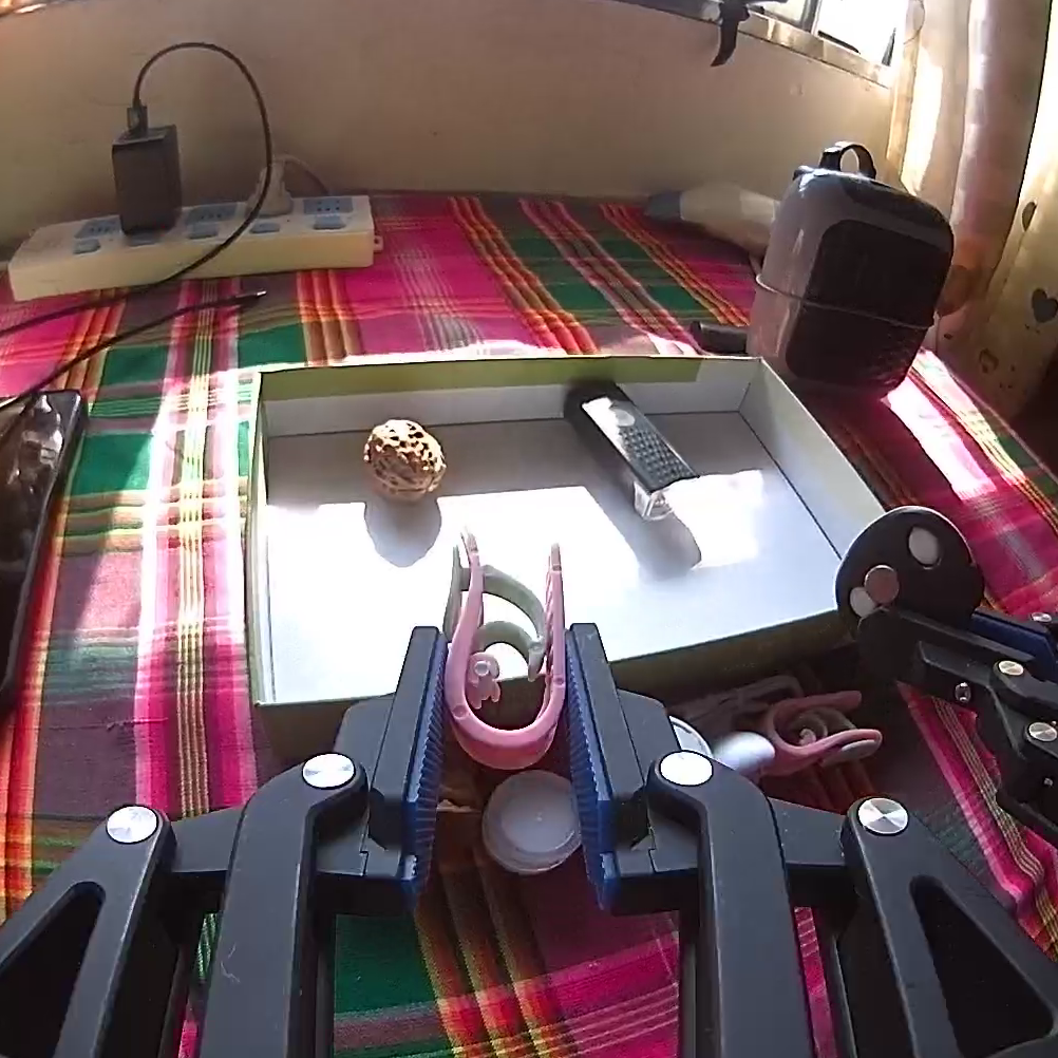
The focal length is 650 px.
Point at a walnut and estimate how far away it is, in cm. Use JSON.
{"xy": [405, 459], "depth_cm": 23.5}
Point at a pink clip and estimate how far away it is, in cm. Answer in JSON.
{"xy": [510, 748], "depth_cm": 10.2}
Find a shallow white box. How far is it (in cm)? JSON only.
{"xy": [810, 438], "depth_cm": 27.9}
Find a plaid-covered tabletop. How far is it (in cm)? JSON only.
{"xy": [166, 354], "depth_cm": 30.9}
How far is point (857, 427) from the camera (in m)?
0.347
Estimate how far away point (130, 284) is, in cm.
35.6
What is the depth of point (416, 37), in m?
0.425
